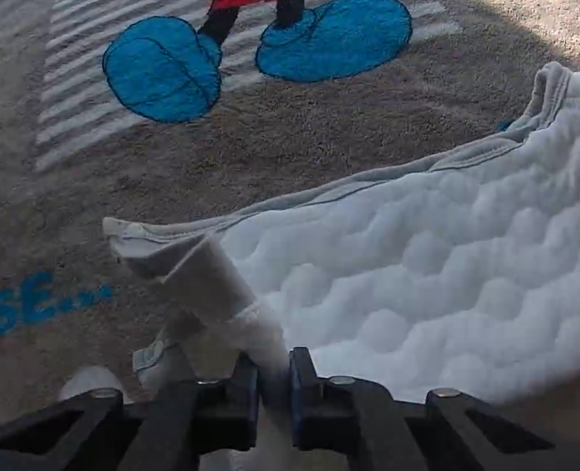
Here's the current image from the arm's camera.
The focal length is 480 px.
> How far does the Mickey blanket at pixel (207,107) sit from the spot at (549,461)? [meters]
approx. 0.254 meters
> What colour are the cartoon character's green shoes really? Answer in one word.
Blue
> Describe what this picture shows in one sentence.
A dark gripper reaches toward a white quilted cloth with a folded corner, lying on a grey fabric printed with blue cartoon shoes, pale stripes and blue letters.
> Quick one: depth of the Mickey blanket at pixel (207,107)? [meters]
approx. 0.272 meters
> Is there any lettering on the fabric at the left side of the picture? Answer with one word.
Yes
